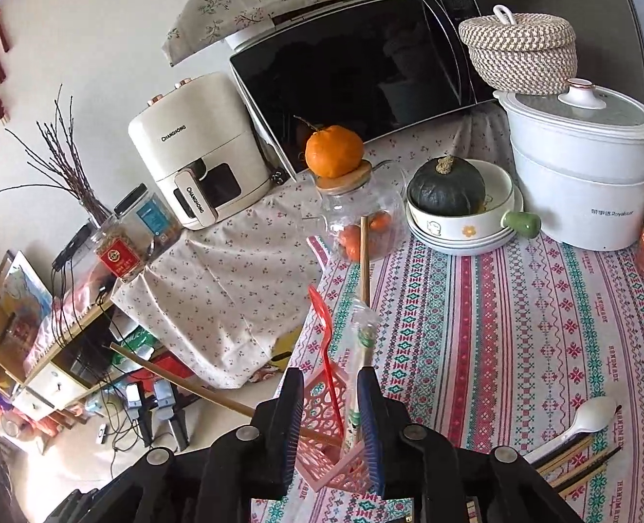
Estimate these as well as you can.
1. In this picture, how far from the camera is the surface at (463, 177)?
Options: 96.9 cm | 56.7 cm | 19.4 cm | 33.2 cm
33.2 cm
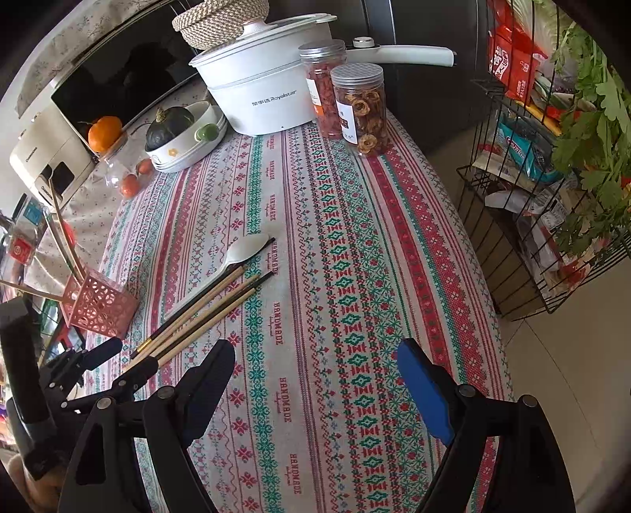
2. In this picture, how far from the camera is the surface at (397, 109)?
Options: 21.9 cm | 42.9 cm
42.9 cm
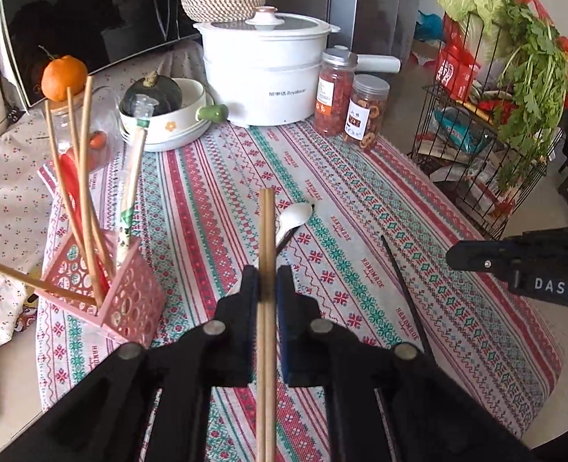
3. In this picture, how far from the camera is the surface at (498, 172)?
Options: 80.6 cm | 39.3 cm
39.3 cm
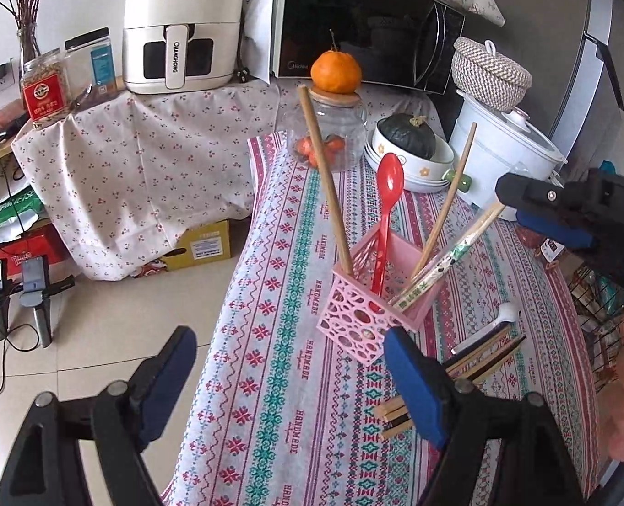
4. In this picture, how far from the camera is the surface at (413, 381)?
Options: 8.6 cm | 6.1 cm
8.6 cm
